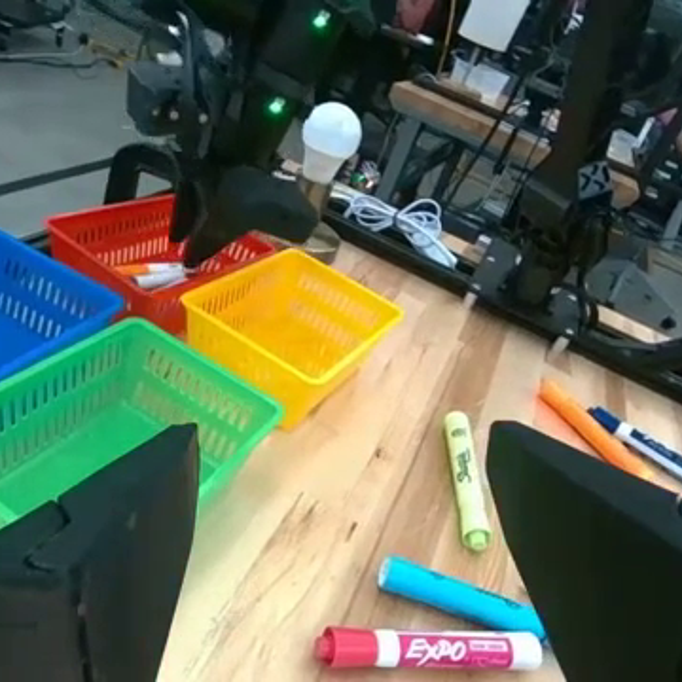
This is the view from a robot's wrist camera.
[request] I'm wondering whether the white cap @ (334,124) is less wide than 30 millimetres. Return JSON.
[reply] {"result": false}
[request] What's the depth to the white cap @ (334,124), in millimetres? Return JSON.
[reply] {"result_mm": 596}
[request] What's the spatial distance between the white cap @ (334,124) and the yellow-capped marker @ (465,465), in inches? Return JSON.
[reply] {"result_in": 13.9}
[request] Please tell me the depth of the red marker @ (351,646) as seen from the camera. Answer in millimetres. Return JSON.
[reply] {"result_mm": 286}
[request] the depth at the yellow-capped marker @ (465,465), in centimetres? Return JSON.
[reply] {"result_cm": 42.5}
